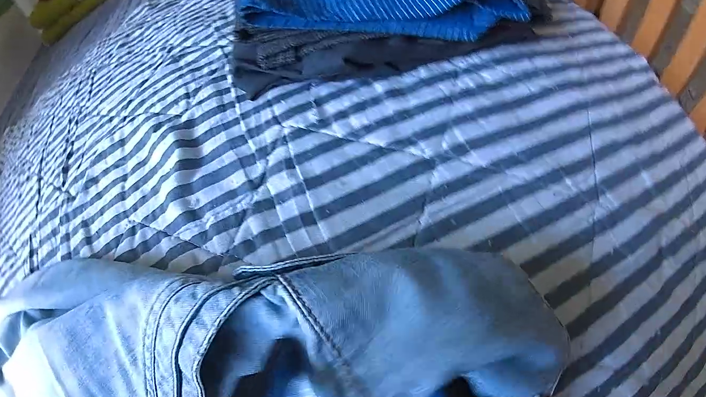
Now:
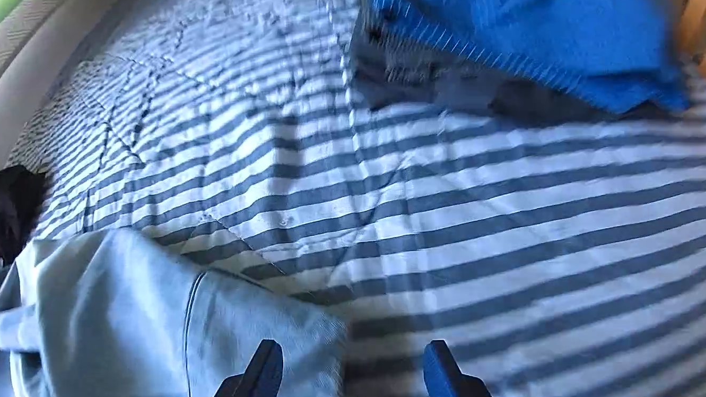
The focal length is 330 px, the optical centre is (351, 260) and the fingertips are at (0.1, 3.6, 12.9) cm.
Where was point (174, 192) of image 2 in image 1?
[102, 211]
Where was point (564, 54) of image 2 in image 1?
[407, 5]
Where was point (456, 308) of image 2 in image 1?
[347, 231]
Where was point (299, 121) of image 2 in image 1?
[196, 123]
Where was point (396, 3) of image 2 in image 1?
[253, 3]
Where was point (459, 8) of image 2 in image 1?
out of view
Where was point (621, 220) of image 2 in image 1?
[495, 125]
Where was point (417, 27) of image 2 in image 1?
[275, 19]
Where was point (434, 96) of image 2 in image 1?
[302, 71]
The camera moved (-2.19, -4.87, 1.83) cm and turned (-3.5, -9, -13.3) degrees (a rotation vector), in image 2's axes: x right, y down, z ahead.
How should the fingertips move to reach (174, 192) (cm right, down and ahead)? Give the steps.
Same point in image 1: (102, 211)
Lens distortion: too large to triangulate
Depth ≈ 23.4 cm
Right of the camera ≈ -14.3 cm
Down from the camera ≈ -5.5 cm
From the fingertips = (right, down, depth) - fingertips = (-14.3, -5.5, 23.4) - (0.1, 3.6, 12.9) = (-14.4, -9.1, 10.5) cm
Between the fingers? no
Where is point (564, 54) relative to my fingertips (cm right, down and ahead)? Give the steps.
Same point in image 1: (407, 5)
Lens distortion: too large to triangulate
Depth ≈ 13.7 cm
Right of the camera ≈ 12.8 cm
Down from the camera ≈ -12.3 cm
From the fingertips = (right, down, depth) - fingertips = (12.8, -12.3, 13.7) - (0.1, 3.6, 12.9) = (12.7, -15.9, 0.8) cm
Between the fingers? no
